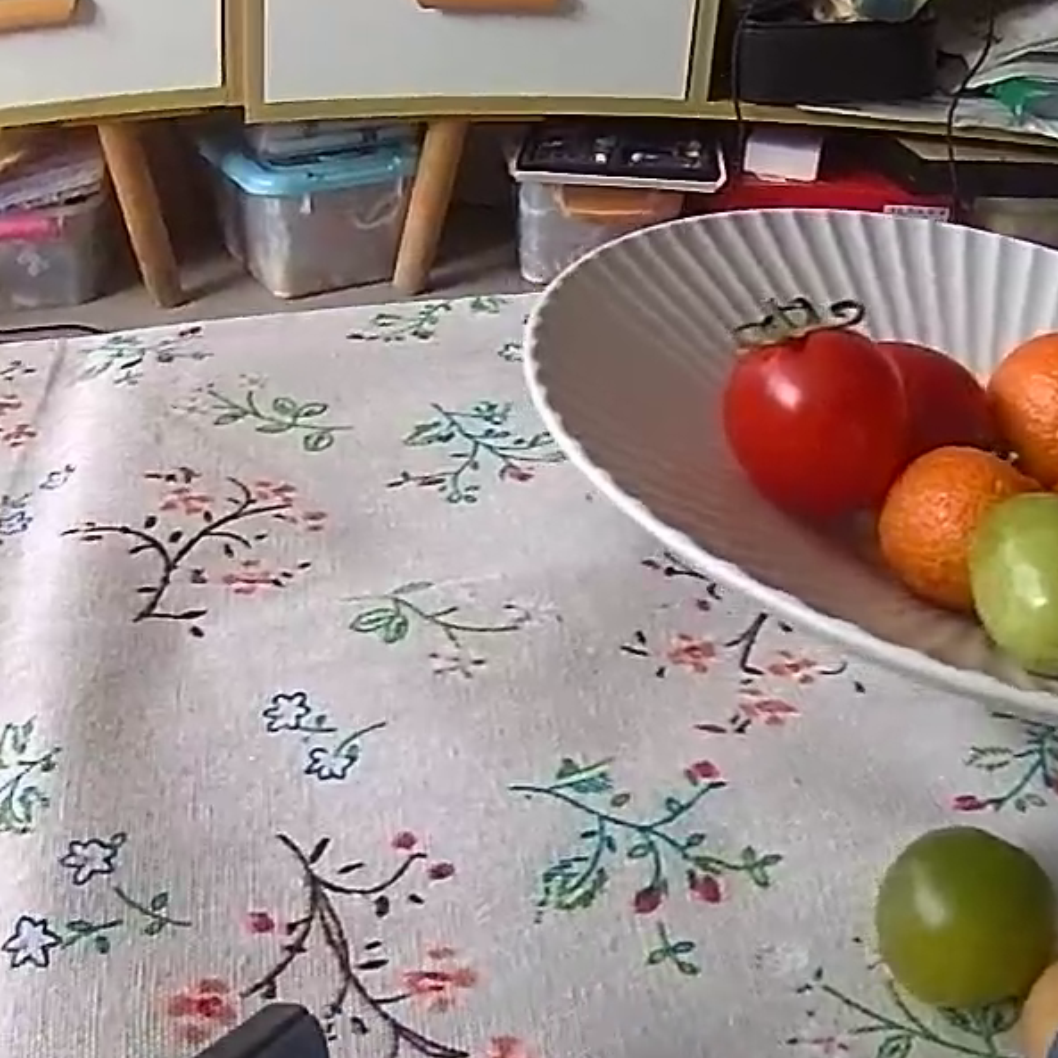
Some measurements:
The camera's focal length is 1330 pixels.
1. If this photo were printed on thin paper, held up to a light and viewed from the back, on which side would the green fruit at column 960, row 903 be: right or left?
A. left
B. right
A.
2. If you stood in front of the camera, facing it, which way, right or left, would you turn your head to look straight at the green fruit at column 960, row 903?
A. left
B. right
A.
